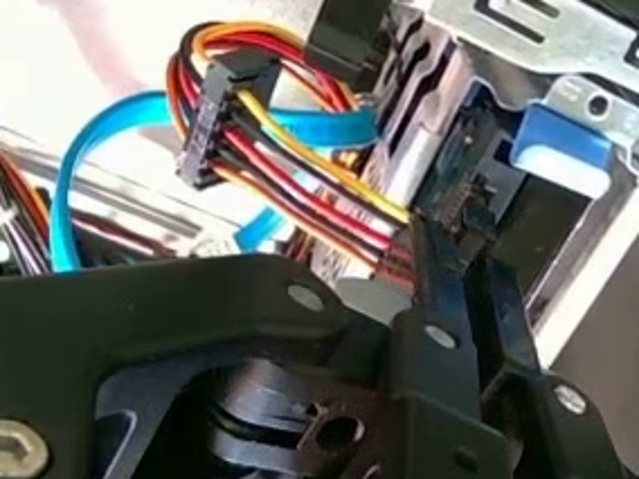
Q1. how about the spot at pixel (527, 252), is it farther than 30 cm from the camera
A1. No

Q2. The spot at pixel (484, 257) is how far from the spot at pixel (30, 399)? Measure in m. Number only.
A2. 0.097

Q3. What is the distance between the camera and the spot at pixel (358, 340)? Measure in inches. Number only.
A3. 4.7

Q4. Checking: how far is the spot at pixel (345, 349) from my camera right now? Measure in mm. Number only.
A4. 118

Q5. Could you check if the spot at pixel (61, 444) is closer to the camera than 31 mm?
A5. No

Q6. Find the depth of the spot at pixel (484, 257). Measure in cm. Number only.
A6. 15.8

